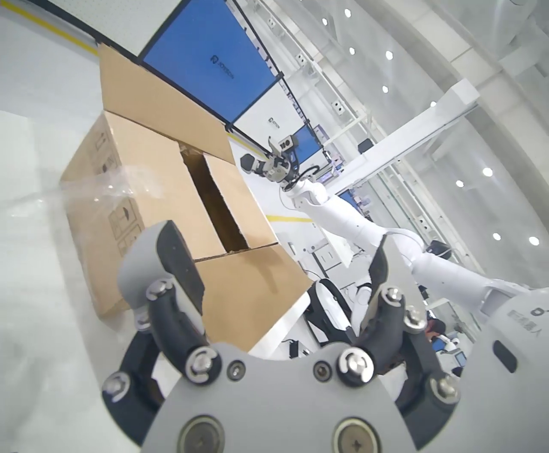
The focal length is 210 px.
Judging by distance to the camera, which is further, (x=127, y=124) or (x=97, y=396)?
(x=127, y=124)

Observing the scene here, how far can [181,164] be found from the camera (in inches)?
13.16

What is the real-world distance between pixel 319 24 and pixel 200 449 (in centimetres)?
824.9

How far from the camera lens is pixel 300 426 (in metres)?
0.048

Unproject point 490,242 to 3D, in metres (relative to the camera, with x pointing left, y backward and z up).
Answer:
(-5.890, -5.389, -0.452)

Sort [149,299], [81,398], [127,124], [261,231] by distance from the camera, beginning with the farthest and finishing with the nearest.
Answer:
[261,231], [127,124], [81,398], [149,299]

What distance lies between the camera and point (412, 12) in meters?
4.324

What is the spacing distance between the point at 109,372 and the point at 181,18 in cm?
266.0

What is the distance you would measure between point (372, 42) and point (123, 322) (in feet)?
24.871

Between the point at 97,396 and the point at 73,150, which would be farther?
the point at 73,150

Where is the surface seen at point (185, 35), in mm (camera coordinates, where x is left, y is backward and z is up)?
(926, -1877, 1862)

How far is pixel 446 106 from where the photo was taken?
4.534m

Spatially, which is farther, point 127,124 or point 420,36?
point 420,36

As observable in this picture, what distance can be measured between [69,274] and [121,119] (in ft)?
0.739

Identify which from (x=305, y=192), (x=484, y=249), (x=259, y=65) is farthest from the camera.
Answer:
(x=484, y=249)

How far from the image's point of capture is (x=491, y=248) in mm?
5374

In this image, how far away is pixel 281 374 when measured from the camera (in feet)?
0.189

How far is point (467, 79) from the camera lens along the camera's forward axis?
4174 millimetres

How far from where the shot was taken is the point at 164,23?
5.604 ft

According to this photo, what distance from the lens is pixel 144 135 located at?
0.293 meters

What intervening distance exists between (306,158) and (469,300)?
5.298 metres

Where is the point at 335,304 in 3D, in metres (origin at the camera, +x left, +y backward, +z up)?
(-0.537, -1.977, -0.758)

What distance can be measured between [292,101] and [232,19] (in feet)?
5.186
